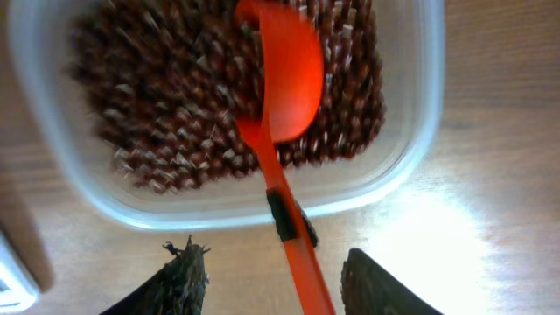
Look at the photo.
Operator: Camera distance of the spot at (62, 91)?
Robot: 121 mm
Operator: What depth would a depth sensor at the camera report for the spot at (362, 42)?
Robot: 134 mm
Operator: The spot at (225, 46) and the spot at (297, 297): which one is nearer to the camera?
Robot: The spot at (225, 46)
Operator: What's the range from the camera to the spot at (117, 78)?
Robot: 126 mm
